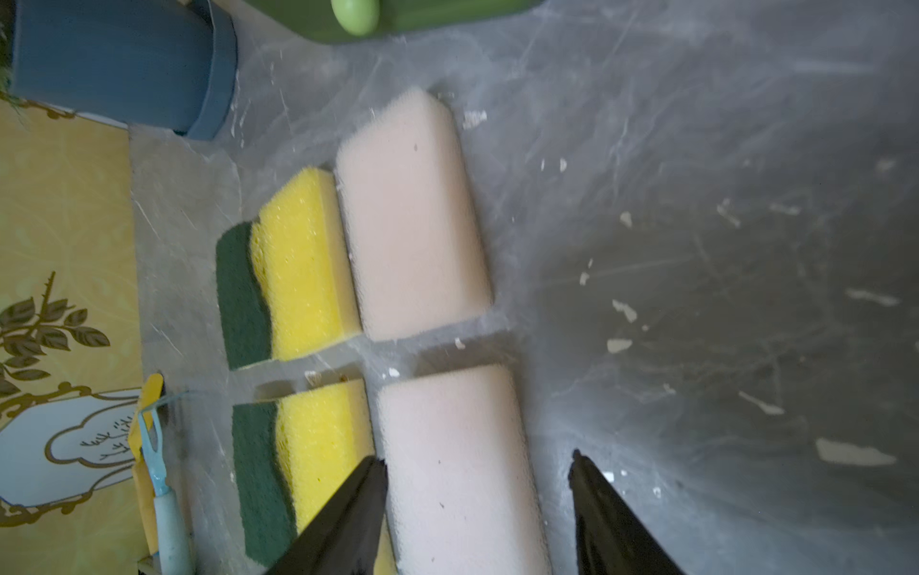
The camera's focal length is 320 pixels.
Operator: Please report the left/right offset of the round light green knob at x=355, y=25 from the gripper. [meters]
Robot: left by 0.065
Operator: Which way should you move, and how far in each direction, so you point directly at the potted plant at x=129, y=61, in meters?
Robot: left by 0.292, up by 0.127
Operator: Lining up with the pale sponge at x=407, y=202 — what's the left/right and up/down move for the gripper, in meters?
Robot: left by 0.033, up by 0.051
